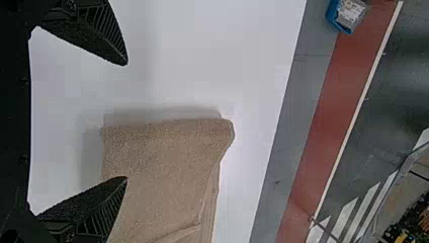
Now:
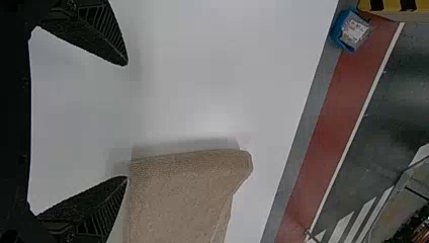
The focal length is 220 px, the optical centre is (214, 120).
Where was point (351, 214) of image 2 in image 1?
[356, 199]
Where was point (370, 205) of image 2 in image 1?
[375, 189]
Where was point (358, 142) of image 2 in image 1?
[360, 126]
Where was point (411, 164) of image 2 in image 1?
[415, 148]
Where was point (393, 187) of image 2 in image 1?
[397, 172]
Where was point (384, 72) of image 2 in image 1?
[384, 54]
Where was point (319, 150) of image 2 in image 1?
[320, 136]
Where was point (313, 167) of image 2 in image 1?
[314, 153]
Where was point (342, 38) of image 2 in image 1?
[338, 20]
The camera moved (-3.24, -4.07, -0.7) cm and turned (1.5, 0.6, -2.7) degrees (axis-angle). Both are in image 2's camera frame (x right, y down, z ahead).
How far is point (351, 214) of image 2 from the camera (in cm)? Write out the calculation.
Match in image 1: (356, 199)
Lens distortion: small
Without the rotation = (356, 199) rotated by (-1.5, -0.6, 2.7) degrees = (350, 212)
Parallax in y = 212 - 214 = -2 px, too small to triangulate
Depth by eye ≈ 421.1 cm
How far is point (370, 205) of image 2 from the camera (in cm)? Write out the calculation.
Match in image 1: (375, 189)
Lens distortion: small
Without the rotation = (375, 189) rotated by (-1.5, -0.6, 2.7) degrees = (369, 202)
Parallax in y = 202 - 205 = -3 px, too small to triangulate
Depth by eye ≈ 478.1 cm
